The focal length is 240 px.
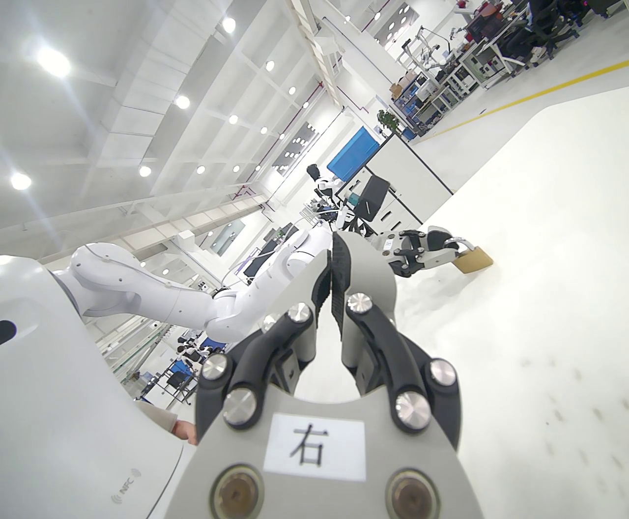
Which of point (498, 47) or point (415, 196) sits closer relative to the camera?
point (415, 196)

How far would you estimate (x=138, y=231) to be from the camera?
4618 millimetres

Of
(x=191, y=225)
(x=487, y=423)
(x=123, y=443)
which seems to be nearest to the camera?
(x=487, y=423)

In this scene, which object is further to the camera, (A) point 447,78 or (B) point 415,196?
(A) point 447,78

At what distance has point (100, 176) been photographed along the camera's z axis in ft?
10.67

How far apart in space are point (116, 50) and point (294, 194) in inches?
156.38

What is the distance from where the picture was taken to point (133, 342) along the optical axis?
15.548ft

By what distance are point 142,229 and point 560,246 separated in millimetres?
5971

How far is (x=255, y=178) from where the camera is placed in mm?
6205

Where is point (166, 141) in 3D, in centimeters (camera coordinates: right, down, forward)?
(-259.5, -178.7, 379.5)

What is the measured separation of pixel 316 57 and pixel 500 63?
357.2cm

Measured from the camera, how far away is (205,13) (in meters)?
2.66

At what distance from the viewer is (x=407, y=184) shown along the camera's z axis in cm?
192.4

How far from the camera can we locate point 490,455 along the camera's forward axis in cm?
16.7

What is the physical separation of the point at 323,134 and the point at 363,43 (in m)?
2.03

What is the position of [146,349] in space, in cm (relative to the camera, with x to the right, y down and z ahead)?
(-380.6, 226.6, 483.5)

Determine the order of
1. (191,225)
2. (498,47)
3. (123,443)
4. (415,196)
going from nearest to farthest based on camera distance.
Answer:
1. (123,443)
2. (415,196)
3. (498,47)
4. (191,225)

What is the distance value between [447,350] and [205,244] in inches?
253.45

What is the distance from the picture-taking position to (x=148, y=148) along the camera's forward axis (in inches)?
141.88

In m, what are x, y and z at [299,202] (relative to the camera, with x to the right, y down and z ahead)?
(-0.476, -1.085, 5.746)

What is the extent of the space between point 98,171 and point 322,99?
503.5 centimetres

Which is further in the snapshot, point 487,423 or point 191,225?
point 191,225

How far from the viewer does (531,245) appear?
27.9 centimetres
